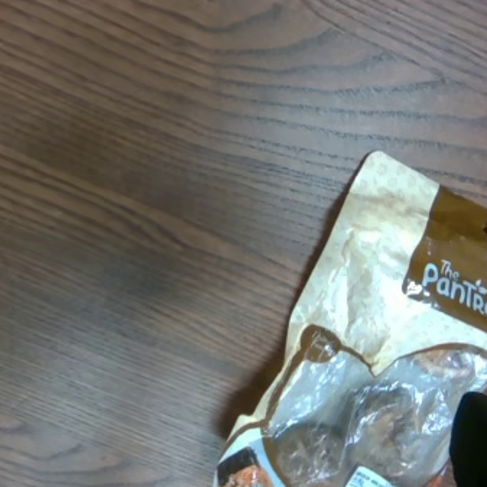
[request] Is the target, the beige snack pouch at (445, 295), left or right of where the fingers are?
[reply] right
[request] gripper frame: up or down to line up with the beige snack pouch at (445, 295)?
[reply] down
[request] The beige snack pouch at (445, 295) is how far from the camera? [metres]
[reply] around 0.244m
